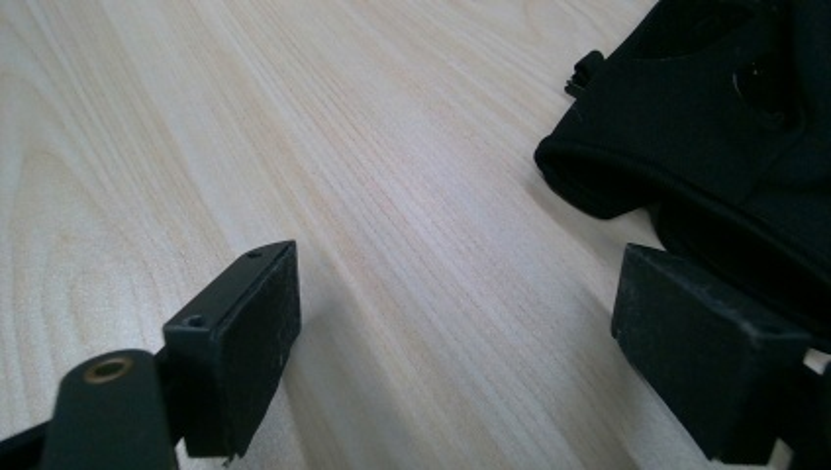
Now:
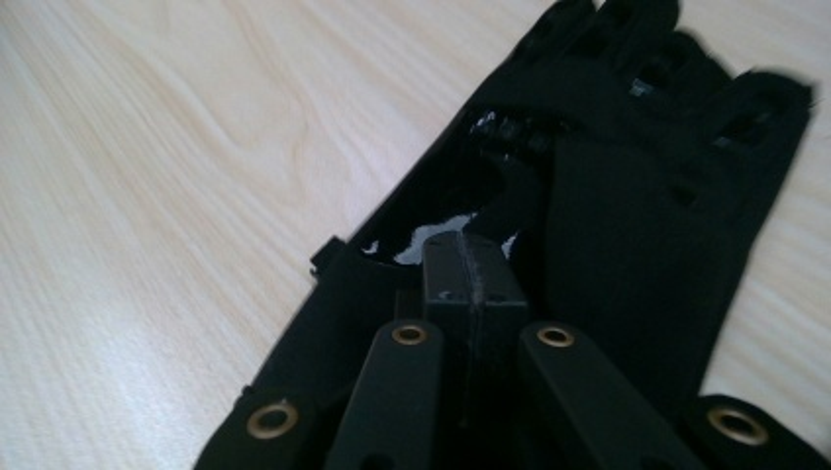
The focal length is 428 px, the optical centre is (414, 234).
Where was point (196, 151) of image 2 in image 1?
[441, 3]
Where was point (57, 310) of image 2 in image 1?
[349, 97]
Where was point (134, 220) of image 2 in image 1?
[398, 44]
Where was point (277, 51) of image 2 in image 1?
out of view
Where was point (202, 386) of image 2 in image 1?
[483, 155]
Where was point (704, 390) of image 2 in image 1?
out of view
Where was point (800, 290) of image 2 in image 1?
out of view
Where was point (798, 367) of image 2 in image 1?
out of view
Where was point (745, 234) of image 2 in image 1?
out of view
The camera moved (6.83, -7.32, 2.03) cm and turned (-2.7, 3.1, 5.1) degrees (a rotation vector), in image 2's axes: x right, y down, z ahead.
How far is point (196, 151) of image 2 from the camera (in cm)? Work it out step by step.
Same point in image 1: (441, 3)
Lens distortion: small
Without the rotation = (441, 3) rotated by (2.7, -3.1, -5.1) degrees = (396, -24)
Parallax in x = 396 - 196 = 200 px
Pixels from centre = 396 - 414 = -18 px
Depth = (focal length * move right - pixels from centre * move ahead) / parallax = (428 * 6.83 - (-18) * 2.03) / 200 = (2923.24 - (-36.54)) / 200 = 2959.78 / 200 = 14.8 cm
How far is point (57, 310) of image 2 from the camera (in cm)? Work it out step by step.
Same point in image 1: (349, 97)
Lens distortion: small
Without the rotation = (349, 97) rotated by (2.7, -3.1, -5.1) degrees = (311, 80)
Parallax in x = 311 - 57 = 254 px
Pixels from centre = 311 - 414 = -103 px
Depth = (focal length * move right - pixels from centre * move ahead) / parallax = (428 * 6.83 - (-103) * 2.03) / 254 = (2923.24 - (-209.09)) / 254 = 3132.33 / 254 = 12.3 cm
